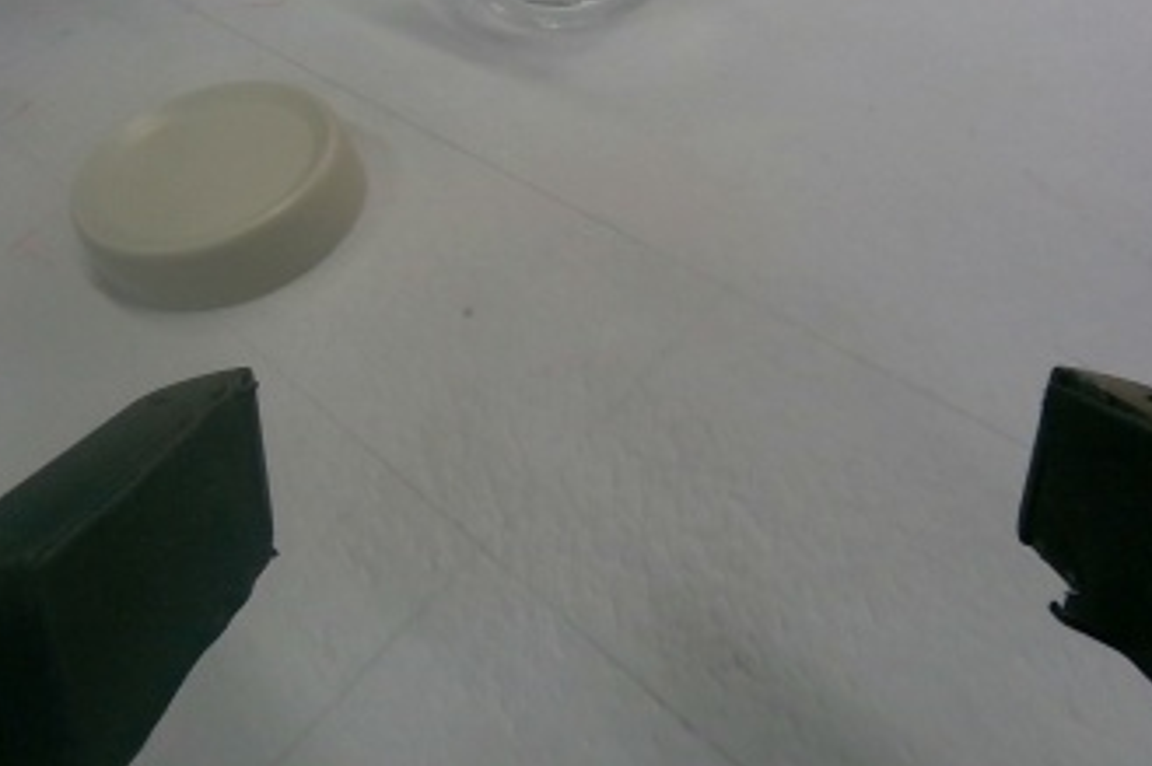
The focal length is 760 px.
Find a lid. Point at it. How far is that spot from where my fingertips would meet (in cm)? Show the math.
Where the fingertips would meet: at (633, 393), depth: about 11.2 cm
Lid: at (218, 190), depth: about 21.7 cm
Ahead = object depth - fingertip depth = 21.7 - 11.2 = 10.5 cm
Right of the fingertips: about -11.0 cm
Down from the fingertips: about -5.2 cm
Distance = sqrt(ahead^2 + right^2 + down^2) = sqrt(10.5^2 + (-11.0)^2 + (-5.2)^2) = 16.1 cm
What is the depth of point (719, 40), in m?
0.273
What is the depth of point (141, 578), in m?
0.065
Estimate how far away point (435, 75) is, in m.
0.278
